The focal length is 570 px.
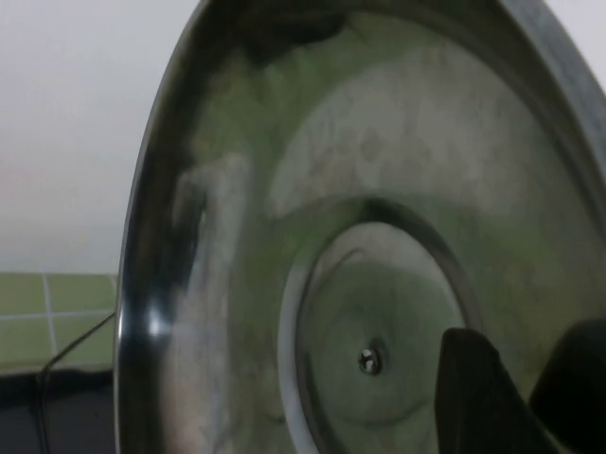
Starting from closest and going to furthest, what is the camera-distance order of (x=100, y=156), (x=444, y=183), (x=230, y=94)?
(x=444, y=183) → (x=230, y=94) → (x=100, y=156)

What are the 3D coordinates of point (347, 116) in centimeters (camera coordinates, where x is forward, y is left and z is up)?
(17.7, -1.5, 3.7)

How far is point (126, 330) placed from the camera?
0.218m

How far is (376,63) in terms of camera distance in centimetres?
16.0

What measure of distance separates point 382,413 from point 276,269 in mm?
68

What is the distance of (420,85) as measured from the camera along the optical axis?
15.0cm

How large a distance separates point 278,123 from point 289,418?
105 mm

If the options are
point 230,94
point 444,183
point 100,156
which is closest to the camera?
point 444,183

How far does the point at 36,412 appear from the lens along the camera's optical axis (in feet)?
1.311

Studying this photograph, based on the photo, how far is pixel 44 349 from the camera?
43.6 cm

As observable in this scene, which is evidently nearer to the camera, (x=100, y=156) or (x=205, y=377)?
(x=205, y=377)

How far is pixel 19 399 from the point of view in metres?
0.400

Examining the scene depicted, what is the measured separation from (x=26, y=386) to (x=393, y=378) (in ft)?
1.076

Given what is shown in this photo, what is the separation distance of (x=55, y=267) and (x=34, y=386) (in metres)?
0.112

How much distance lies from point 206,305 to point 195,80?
8.6 centimetres

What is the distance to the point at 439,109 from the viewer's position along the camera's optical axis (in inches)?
5.78

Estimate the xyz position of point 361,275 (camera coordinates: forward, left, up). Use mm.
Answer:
(189, -21, -14)

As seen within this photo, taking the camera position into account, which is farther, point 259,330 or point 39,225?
point 39,225

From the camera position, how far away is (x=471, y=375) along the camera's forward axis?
0.093 m

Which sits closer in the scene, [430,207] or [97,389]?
[430,207]

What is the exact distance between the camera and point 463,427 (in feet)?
0.262

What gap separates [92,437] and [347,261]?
29.7 cm

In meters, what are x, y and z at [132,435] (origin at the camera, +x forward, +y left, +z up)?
(0.206, 0.060, -0.072)
